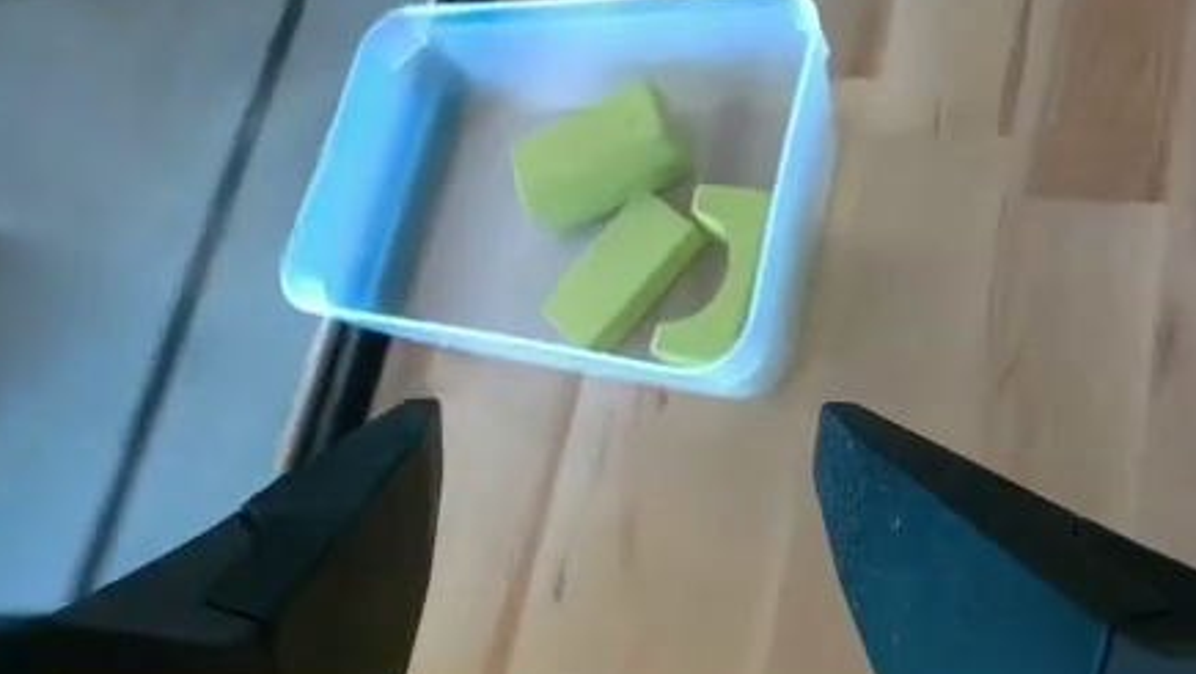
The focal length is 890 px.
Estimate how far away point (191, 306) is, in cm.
170.8
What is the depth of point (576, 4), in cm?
31.3
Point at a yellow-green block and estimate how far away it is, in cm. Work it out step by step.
Position in the image: (622, 273)
Opposite edges: (588, 245), (655, 302)
Span in the image = √((655 - 588)² + (302 - 245)²) = 88 px
True span ≈ 3.3 cm
Distance = focal length · true span / span in the image = 890 · 3.3 / 88 = 33.4 cm
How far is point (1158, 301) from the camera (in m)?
0.255
